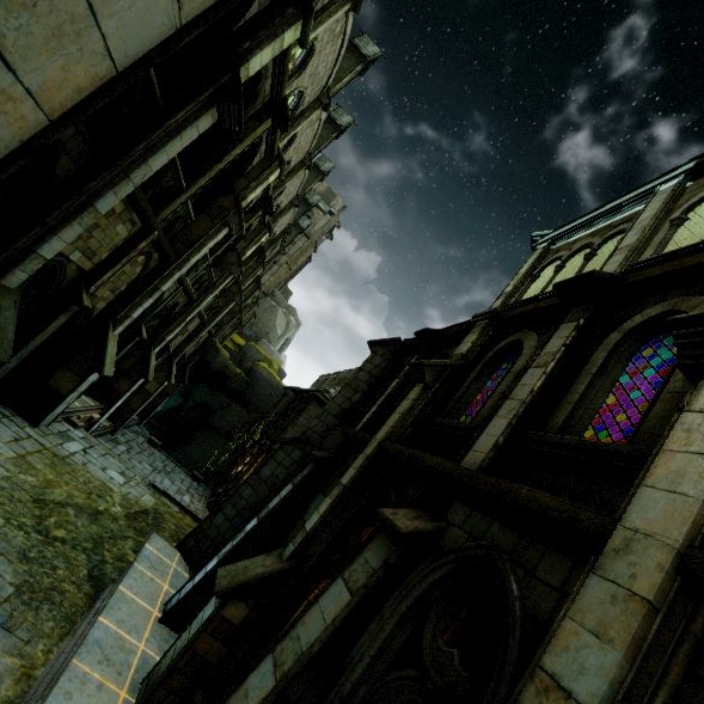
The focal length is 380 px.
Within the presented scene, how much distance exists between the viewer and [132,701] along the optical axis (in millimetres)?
5636

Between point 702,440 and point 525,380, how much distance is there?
272 cm

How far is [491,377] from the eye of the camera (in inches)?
272

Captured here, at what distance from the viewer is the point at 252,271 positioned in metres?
25.6

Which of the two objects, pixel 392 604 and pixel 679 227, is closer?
pixel 392 604

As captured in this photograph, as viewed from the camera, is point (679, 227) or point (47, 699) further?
point (679, 227)

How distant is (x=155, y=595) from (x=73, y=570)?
178 centimetres

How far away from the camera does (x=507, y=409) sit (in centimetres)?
510

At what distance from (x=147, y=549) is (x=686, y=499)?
440 inches

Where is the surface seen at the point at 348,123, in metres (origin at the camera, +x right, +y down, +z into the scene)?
(-0.34, -16.77, 28.68)

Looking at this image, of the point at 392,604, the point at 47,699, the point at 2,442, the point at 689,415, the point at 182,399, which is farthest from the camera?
the point at 182,399

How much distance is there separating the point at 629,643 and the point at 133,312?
46.3ft

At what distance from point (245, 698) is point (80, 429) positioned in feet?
44.1

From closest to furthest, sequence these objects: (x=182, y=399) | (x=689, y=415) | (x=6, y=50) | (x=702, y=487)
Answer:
(x=6, y=50) < (x=702, y=487) < (x=689, y=415) < (x=182, y=399)

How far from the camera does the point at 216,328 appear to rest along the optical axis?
30257 mm

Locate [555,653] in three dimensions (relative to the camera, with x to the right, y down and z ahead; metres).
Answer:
(1.23, 1.83, 2.28)

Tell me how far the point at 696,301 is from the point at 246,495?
10776 millimetres

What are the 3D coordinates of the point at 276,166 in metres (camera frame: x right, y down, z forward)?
(-2.86, -6.93, 14.52)

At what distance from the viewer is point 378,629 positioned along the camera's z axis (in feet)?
12.6

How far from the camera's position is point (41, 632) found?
5864 mm

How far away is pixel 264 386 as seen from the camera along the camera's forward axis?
120 ft

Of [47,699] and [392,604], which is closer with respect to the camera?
[392,604]

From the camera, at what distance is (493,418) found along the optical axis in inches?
204
